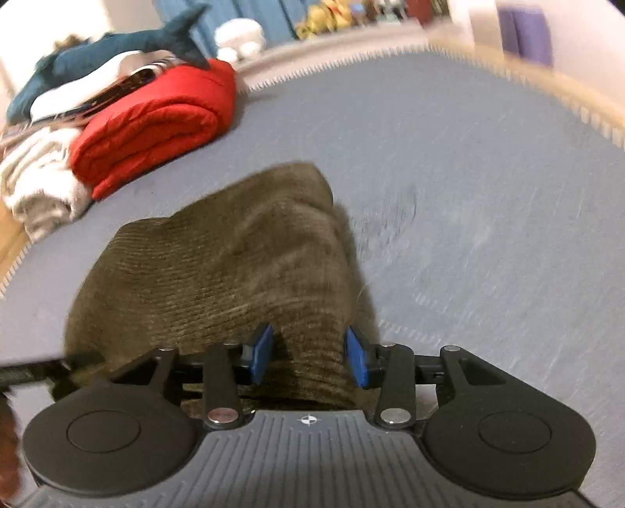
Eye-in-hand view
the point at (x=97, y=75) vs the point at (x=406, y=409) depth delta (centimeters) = 57
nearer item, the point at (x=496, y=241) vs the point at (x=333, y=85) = point at (x=496, y=241)
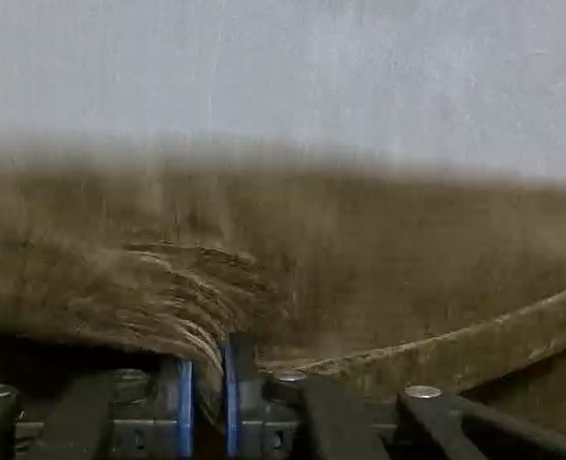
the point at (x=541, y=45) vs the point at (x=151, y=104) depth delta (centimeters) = 14
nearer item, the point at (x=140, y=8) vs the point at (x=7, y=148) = point at (x=7, y=148)
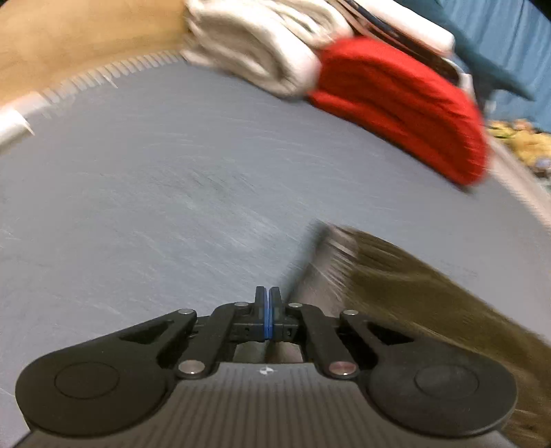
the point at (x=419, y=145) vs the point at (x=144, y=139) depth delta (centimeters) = 21
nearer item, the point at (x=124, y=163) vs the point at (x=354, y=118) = point at (x=124, y=163)
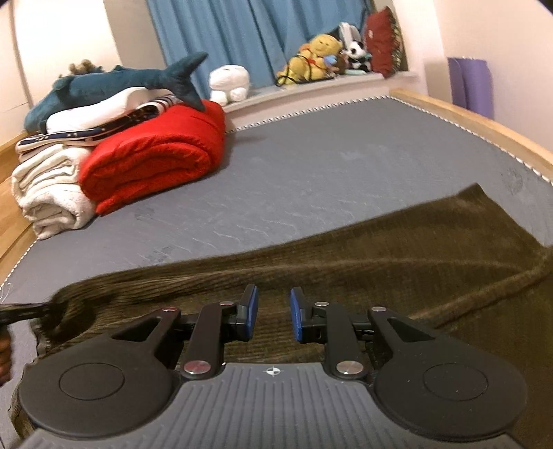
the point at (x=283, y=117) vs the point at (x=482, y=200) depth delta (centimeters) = 89
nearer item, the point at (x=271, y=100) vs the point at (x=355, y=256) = point at (x=355, y=256)
